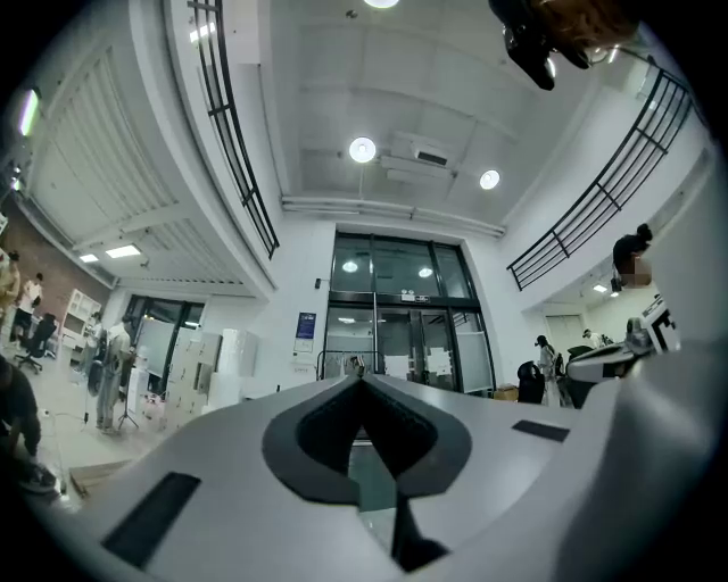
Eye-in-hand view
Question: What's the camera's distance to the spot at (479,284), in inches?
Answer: It's 141.1 in away.

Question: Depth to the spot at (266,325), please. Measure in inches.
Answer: 102.4 in from the camera.

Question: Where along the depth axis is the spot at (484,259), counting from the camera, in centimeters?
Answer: Maybe 389.5 cm.

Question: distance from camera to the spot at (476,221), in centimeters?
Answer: Maybe 388.6 cm.

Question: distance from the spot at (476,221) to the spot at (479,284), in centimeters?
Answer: Best guess: 177.8 cm.

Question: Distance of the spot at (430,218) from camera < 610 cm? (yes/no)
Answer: yes

